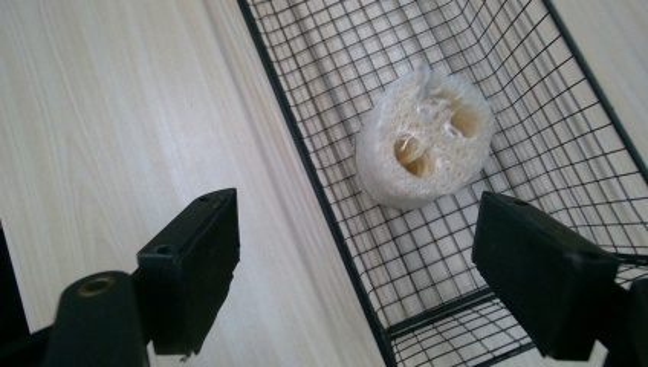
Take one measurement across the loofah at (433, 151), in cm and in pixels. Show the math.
Physical span ≈ 5.8 cm
Edge pixels: (378, 103), (467, 181)
Span in the image = √((467 - 378)² + (181 - 103)²) = 118 px
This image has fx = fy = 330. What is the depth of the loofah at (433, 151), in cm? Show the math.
Depth = focal length × physical span / span in the image = 330 × 5.8 / 118 = 16.2 cm
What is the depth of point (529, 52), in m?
0.237
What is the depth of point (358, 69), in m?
0.249
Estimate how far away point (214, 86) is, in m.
0.256
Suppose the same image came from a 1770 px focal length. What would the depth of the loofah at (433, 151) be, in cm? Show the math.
Depth = focal length × physical span / span in the image = 1770 × 5.8 / 118 = 87.0 cm
